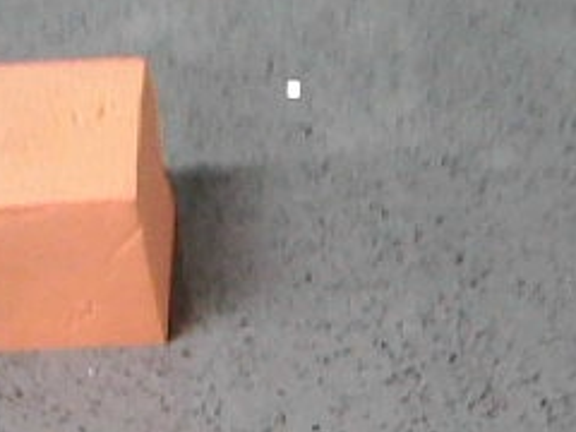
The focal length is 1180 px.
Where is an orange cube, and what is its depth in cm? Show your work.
Location: (46, 214)
Opposite edges: (38, 64), (52, 346)
Apparent span = sqrt((52 - 38)**2 + (346 - 64)**2) = 282 px
Physical span ~ 8.3 cm
Depth = focal length * physical span / apparent span = 1180 * 8.3 / 282 = 34.7 cm
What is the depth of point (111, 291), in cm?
34.2
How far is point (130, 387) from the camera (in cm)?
35.0
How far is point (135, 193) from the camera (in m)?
0.315
